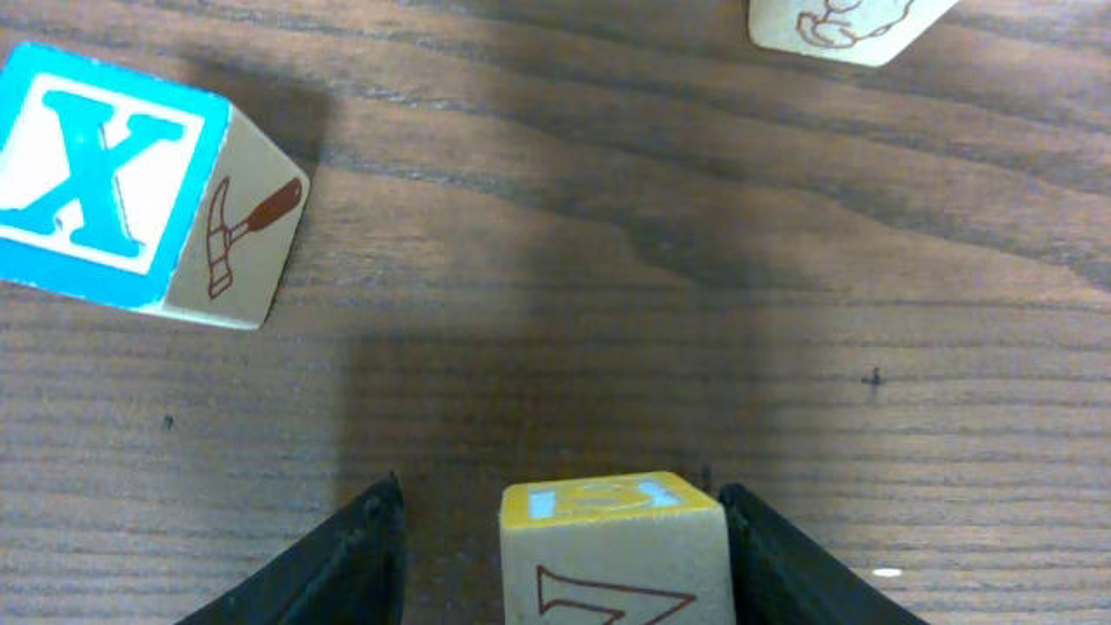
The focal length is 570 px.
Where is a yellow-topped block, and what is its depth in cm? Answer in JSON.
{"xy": [615, 540], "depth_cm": 7.2}
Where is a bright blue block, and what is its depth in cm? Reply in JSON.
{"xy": [132, 127], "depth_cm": 7.4}
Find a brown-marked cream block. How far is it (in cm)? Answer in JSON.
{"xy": [854, 32], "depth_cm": 10.6}
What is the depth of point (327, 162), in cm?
10.6
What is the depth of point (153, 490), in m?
0.097
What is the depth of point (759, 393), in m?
0.107
